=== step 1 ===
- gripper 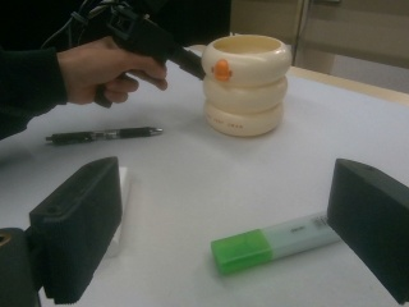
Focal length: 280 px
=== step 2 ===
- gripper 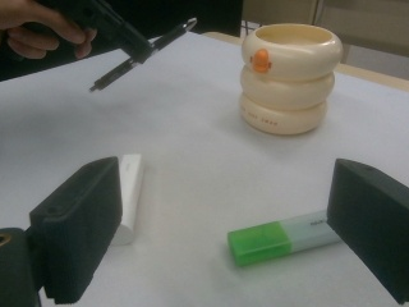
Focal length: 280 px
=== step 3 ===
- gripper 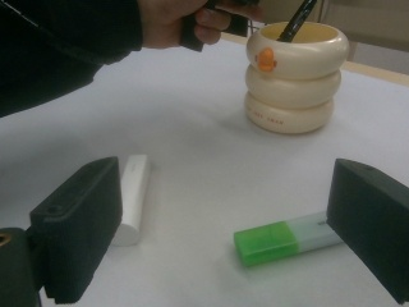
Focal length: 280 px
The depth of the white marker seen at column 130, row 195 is 22.6 cm.
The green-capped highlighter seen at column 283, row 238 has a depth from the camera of 19.4 cm.
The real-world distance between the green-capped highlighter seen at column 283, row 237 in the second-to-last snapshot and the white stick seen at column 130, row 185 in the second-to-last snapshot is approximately 12.9 cm.
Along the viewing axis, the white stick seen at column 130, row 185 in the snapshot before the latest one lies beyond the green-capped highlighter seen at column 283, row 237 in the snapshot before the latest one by 3.9 cm.
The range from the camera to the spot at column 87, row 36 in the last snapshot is 22.1 cm.
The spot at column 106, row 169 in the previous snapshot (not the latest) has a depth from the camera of 8.7 cm.
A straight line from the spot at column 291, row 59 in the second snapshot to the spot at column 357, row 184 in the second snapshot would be 19.8 cm long.
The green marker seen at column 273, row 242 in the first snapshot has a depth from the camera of 20.4 cm.
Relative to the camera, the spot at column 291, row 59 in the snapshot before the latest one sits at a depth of 25.7 cm.
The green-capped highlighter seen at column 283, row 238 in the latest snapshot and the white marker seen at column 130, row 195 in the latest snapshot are 12.2 cm apart.
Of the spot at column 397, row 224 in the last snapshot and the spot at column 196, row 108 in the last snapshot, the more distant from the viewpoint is the spot at column 196, row 108 in the last snapshot.
